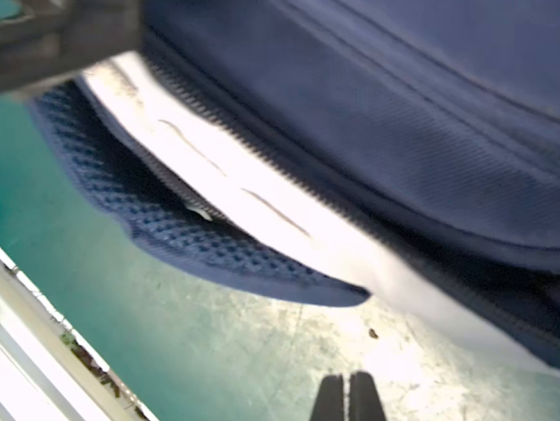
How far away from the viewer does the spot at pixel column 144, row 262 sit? approx. 21.8 centimetres
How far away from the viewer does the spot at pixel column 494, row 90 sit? approx. 9.0 centimetres
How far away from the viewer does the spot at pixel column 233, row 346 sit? approx. 20.4 centimetres
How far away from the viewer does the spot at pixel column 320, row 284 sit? approx. 14.1 centimetres
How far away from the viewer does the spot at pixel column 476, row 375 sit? approx. 16.8 centimetres
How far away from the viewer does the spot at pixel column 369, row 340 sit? approx. 18.2 centimetres
